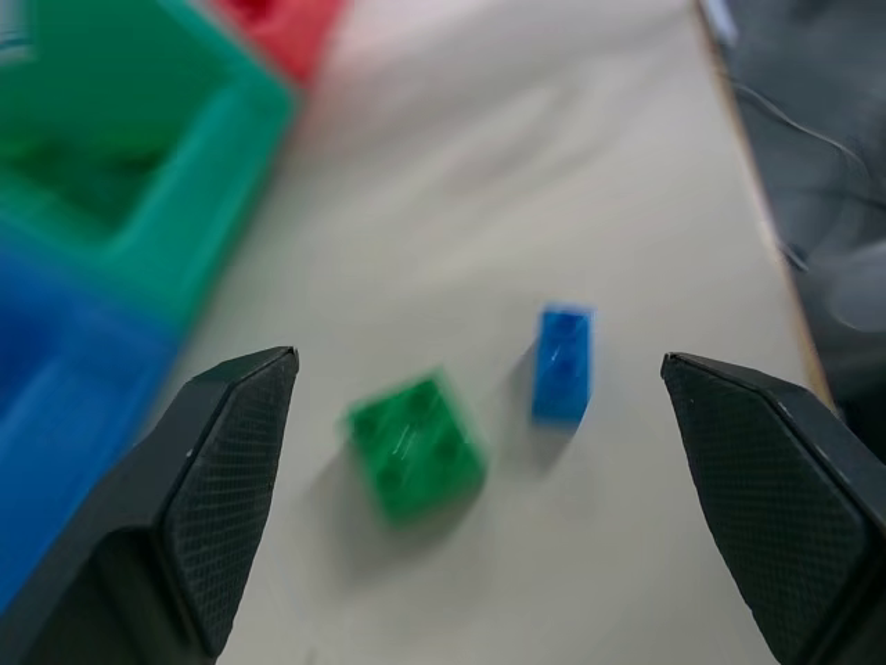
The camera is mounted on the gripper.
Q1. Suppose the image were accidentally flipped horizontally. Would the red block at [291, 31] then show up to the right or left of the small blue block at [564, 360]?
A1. Right.

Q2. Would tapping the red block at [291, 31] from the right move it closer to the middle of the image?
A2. No.

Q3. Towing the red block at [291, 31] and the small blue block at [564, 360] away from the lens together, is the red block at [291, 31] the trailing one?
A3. No.

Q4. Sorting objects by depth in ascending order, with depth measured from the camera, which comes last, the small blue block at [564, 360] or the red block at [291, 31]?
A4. The red block.

